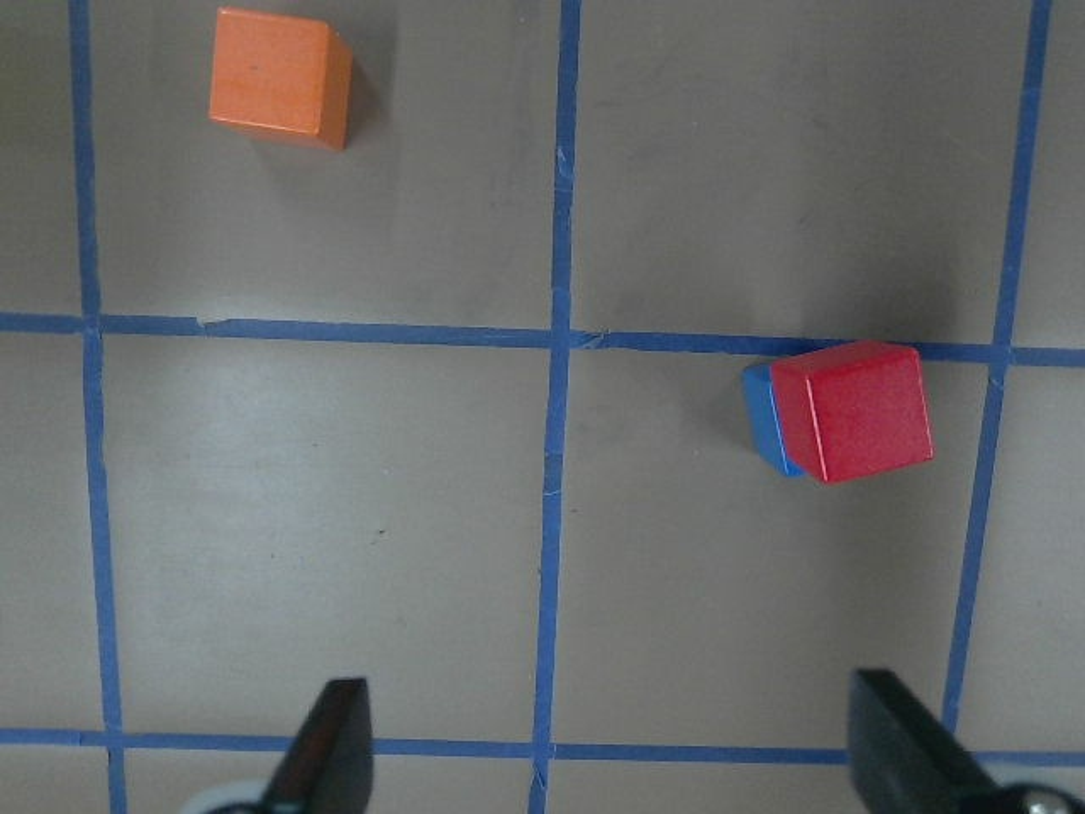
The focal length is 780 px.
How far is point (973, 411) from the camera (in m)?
0.43
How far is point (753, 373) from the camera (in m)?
0.41
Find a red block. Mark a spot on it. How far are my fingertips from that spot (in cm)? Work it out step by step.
Where the fingertips would meet: at (605, 696), depth ≈ 16.0 cm
Red block: at (850, 399), depth ≈ 33.9 cm
Ahead = object depth − fingertip depth = 33.9 − 16.0 = 17.9 cm
Right of the fingertips ≈ 11.8 cm
Down from the fingertips ≈ -6.1 cm
Distance = √(ahead² + right² + down²) = √(17.9² + 11.8² + (-6.1)²) = 22.3 cm
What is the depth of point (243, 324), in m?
0.41
